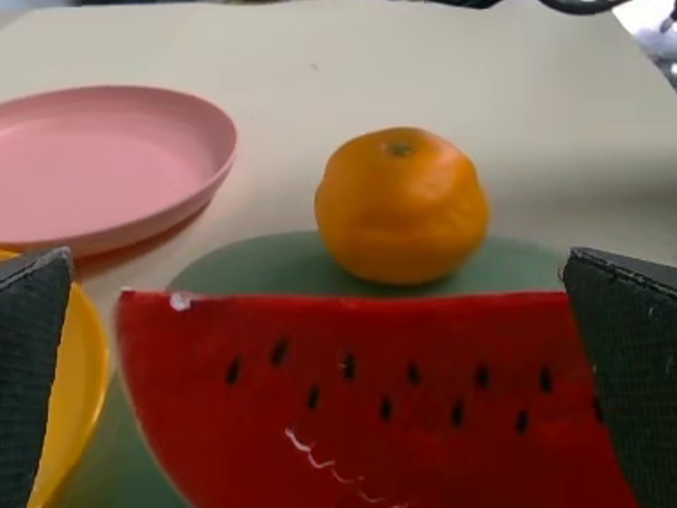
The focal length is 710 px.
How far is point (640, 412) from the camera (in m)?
0.081
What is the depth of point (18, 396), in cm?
8.1
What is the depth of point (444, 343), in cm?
16.9
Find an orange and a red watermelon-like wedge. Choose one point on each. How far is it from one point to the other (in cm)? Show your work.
Orange: pixel (401, 200), depth ~ 27.9 cm
Red watermelon-like wedge: pixel (385, 448), depth ~ 17.1 cm
Offset in the image plane ~ 6.8 cm
Depth offset = 27.9 - 17.1 = 10.8 cm
Total distance = sqrt(offset in the image plane**2 + depth offset**2) = sqrt(6.8**2 + 10.8**2) = 12.8 cm
